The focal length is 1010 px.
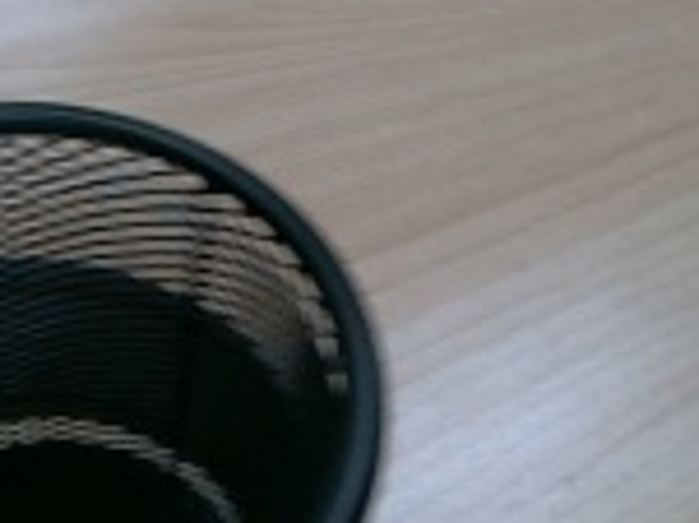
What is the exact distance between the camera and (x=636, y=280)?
0.28 metres

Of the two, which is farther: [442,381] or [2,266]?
[442,381]

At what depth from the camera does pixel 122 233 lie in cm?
15.4

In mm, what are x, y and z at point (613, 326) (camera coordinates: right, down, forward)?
(69, 17, 269)

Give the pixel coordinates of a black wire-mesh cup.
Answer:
(62, 432)

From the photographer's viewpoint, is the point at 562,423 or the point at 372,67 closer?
the point at 562,423

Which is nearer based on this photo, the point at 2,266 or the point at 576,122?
the point at 2,266

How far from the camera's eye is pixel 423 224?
280 millimetres

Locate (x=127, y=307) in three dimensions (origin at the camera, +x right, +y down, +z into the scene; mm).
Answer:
(-37, 8, 164)

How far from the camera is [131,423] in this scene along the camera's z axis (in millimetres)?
181

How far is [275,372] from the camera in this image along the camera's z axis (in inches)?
6.06

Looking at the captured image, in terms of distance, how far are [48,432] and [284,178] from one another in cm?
12.1

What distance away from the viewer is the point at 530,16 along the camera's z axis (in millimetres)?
353

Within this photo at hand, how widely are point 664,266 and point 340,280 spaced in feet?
0.58

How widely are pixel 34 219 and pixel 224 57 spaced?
169mm

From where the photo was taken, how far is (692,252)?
0.957 ft

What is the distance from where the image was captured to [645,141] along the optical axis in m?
0.32

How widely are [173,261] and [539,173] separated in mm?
170
